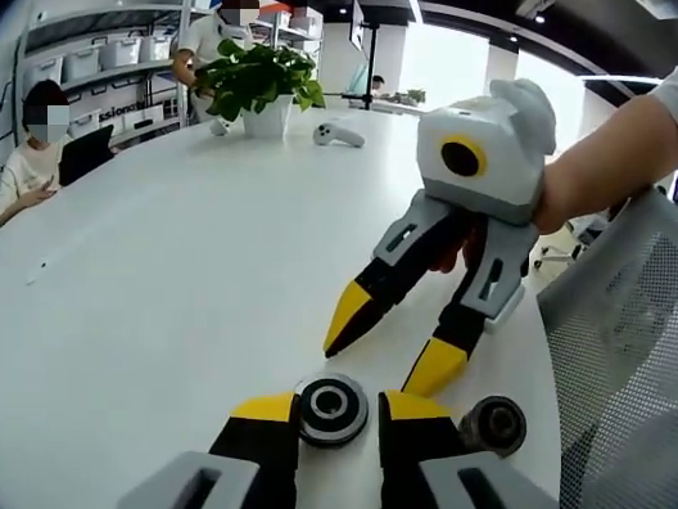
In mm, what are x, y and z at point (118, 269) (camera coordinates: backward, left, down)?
(-221, 237, 11)

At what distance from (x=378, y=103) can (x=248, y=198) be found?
3195 mm

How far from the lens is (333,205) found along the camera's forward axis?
0.359 metres

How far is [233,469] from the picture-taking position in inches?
1.87

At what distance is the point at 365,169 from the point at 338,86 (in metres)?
4.846

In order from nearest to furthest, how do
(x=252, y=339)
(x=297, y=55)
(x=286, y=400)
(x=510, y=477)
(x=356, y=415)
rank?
(x=510, y=477), (x=286, y=400), (x=356, y=415), (x=252, y=339), (x=297, y=55)

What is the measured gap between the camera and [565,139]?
306.5cm

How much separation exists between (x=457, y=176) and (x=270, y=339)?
0.525 feet

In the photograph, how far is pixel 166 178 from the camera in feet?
1.448

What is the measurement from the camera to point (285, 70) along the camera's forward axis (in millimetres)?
561

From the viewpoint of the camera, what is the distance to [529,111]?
0.101 m

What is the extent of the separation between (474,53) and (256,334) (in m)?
5.737

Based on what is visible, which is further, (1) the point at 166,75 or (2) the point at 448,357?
(1) the point at 166,75

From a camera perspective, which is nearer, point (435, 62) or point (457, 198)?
point (457, 198)

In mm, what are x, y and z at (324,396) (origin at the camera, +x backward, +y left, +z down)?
(-128, 8, 74)

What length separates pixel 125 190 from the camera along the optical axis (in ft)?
1.306

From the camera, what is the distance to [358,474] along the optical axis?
10.8cm
